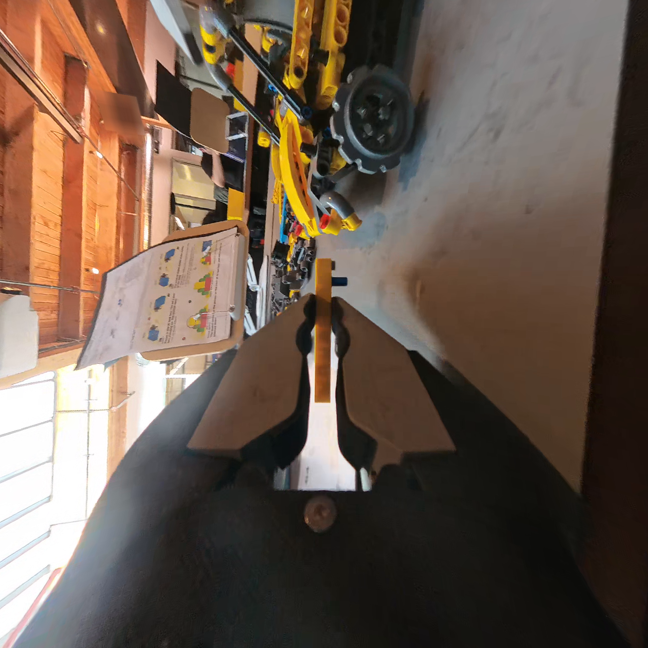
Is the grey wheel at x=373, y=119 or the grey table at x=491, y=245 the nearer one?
the grey table
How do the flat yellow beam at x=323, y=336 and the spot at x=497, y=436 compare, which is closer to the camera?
the spot at x=497, y=436
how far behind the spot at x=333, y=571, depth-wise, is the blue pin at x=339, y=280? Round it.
4 inches
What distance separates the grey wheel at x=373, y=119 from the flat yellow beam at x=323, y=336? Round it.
4 inches
